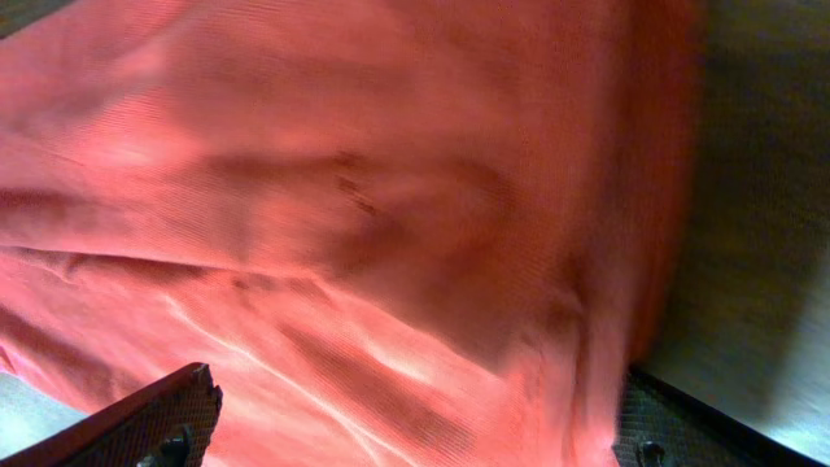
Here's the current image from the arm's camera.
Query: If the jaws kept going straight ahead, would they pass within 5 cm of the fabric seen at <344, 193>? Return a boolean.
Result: true
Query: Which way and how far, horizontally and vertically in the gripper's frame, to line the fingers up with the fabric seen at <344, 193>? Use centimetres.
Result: left 1.9 and up 3.2
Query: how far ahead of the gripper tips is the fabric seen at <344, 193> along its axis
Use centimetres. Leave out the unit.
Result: 3.9
